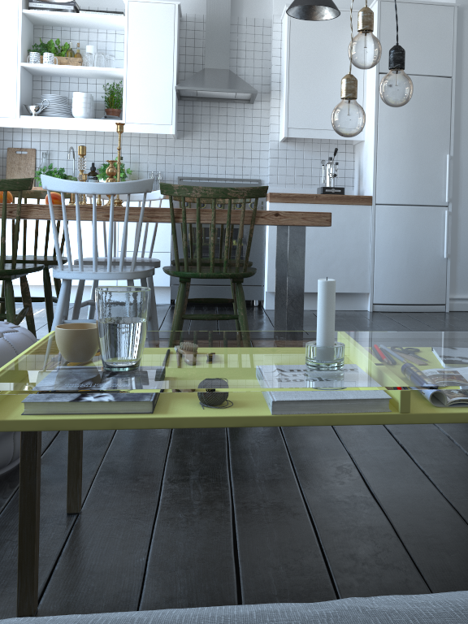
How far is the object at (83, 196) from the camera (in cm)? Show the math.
Opposite edges: (83, 173), (83, 205)
Actual size ~ 15.1 cm
Size in the image = 205 - 173 = 32 px
Focal length ~ 720 px
Distance = focal length * actual size / size in the image = 720 * 15.1 / 32 = 339.8 cm
